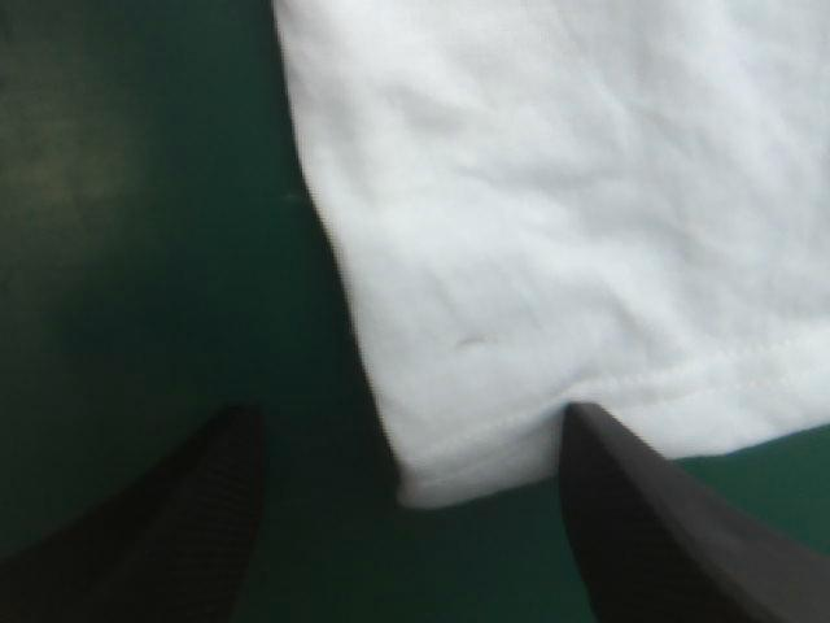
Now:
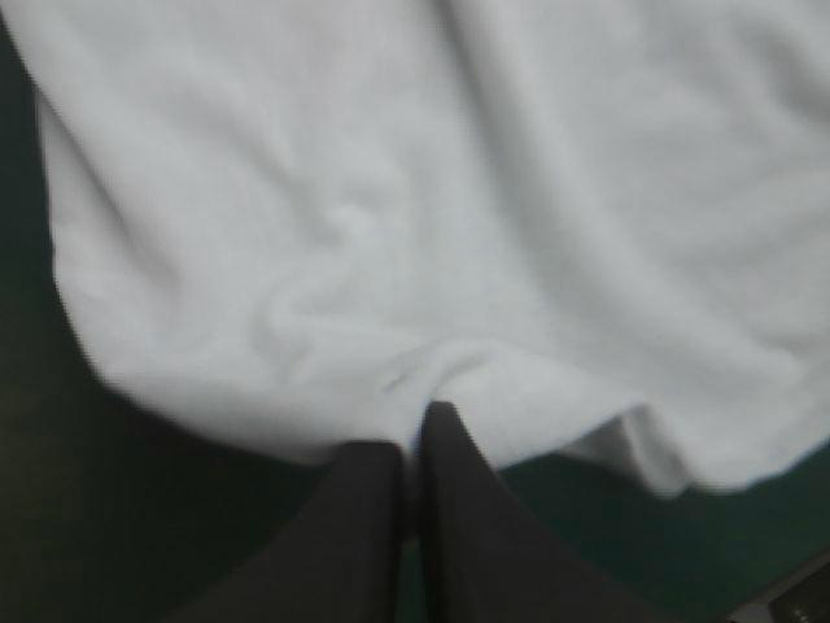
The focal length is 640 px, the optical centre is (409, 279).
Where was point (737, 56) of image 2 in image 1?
out of view
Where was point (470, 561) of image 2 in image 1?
on the gripper
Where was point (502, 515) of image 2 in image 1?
on the gripper
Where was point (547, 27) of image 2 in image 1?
out of view
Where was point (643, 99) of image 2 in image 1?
out of view
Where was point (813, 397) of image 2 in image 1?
out of view
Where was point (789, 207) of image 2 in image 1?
out of view
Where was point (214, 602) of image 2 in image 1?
on the gripper
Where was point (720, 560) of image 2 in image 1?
out of view
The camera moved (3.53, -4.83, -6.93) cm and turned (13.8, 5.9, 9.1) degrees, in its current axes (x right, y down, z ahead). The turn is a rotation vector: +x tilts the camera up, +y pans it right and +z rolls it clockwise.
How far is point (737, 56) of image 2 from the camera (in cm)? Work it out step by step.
Match in image 1: out of view, so can't triangulate
Estimated depth ≈ 18.4 cm
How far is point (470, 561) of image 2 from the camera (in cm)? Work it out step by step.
Match in image 1: it moves with the camera, so can't triangulate
Estimated depth ≈ 6.9 cm
